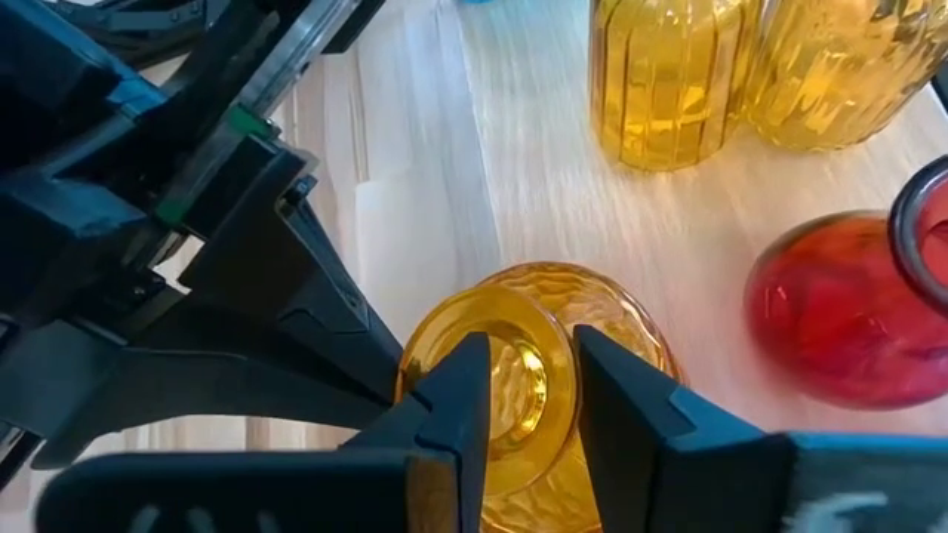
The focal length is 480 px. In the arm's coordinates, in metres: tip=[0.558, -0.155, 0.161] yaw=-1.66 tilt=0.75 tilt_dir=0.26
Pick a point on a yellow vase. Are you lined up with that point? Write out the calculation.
Yellow vase: pixel (538, 313)
Going straight down, the gripper lands at: (531, 348)
Gap right in the picture ≈ 0.005 m
Gap up in the picture ≈ 0.004 m
Picture right, in the arm's axes = (cos(yaw), sin(yaw)) = (cos(-1.66), sin(-1.66)) = (-0.089, -0.996)
Picture up, in the arm's axes = (-sin(yaw), cos(yaw)) = (0.996, -0.089)
Move = gap right * picture right + gap up * picture up = 0.005 * (-0.089, -0.996) + 0.004 * (0.996, -0.089) = (0.004, -0.005) m
Goal = tip + move = (0.558, -0.155) + (0.004, -0.005) = (0.562, -0.160) m
Distance to move = sqrt(0.004^2 + (-0.005)^2) = 0.006 m
Lined up (within 0.02 m)? 0.006 < 0.02, so yes
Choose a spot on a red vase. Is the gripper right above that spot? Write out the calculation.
Red vase: pixel (848, 290)
Going straight down, the gripper lands at: (531, 348)
Gap right in the picture ≈ 0.087 m
Gap up in the picture ≈ 0.024 m
Picture right, in the arm's axes = (cos(yaw), sin(yaw)) = (cos(-1.66), sin(-1.66)) = (-0.089, -0.996)
Picture up, in the arm's axes = (-sin(yaw), cos(yaw)) = (0.996, -0.089)
Move = gap right * picture right + gap up * picture up = 0.087 * (-0.089, -0.996) + 0.024 * (0.996, -0.089) = (0.016, -0.089) m
Goal = tip + move = (0.558, -0.155) + (0.016, -0.089) = (0.574, -0.244) m
Distance to move = sqrt(0.016^2 + (-0.089)^2) = 0.090 m
Lined up (within 0.02 m)? 0.090 >= 0.02, so no
